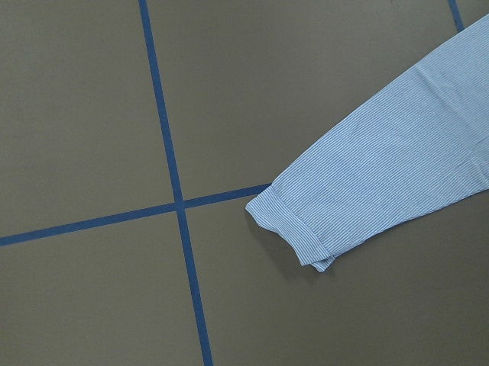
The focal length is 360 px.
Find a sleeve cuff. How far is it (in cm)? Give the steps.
Location: (294, 233)
Opposite edges: (256, 197), (316, 262)
Apparent span = √((316 − 256)² + (262 − 197)²) = 88 px
Real span ≈ 10.0 cm
Depth = focal length × real span ÷ apparent span = 360 × 10.0 ÷ 88 = 40.9 cm
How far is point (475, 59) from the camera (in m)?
0.455
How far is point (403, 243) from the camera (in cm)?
42.0
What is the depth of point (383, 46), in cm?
45.6
